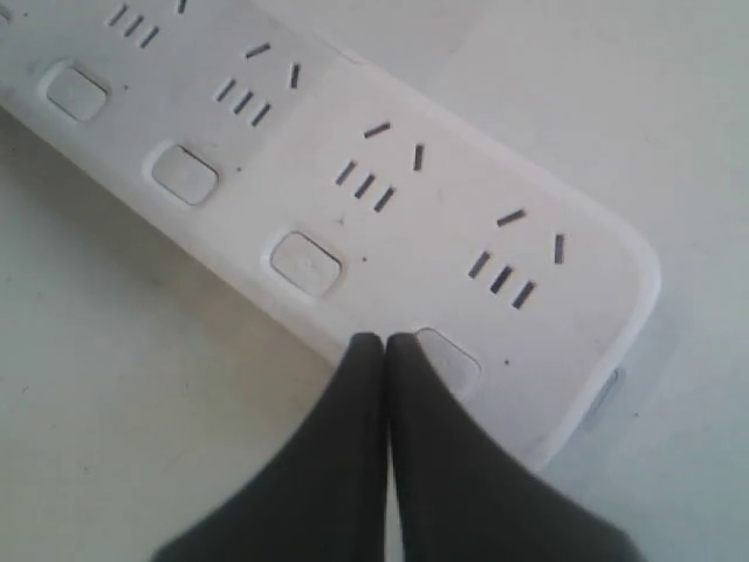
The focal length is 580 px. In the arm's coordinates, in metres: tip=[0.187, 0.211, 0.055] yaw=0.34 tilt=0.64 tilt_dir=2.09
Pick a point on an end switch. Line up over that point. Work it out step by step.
End switch: pixel (451, 362)
Spot straight below the gripper: (388, 408)
Gap right in the image ≈ 0.017 m
Gap up in the image ≈ 0.010 m
Image right, in the arm's axes = (cos(yaw), sin(yaw)) = (cos(0.34), sin(0.34)) = (0.943, 0.333)
Image up, in the arm's axes = (-sin(yaw), cos(yaw)) = (-0.333, 0.943)
Move = gap right × image right + gap up × image up = 0.017 × (0.943, 0.333) + 0.010 × (-0.333, 0.943) = (0.013, 0.015) m
Goal = tip + move = (0.187, 0.211) + (0.013, 0.015) = (0.200, 0.226) m
Length of the move = √(0.013² + 0.015²) = 0.01985 m
Lined up already (within 0.02 m)? 0.01985 < 0.02, so yes
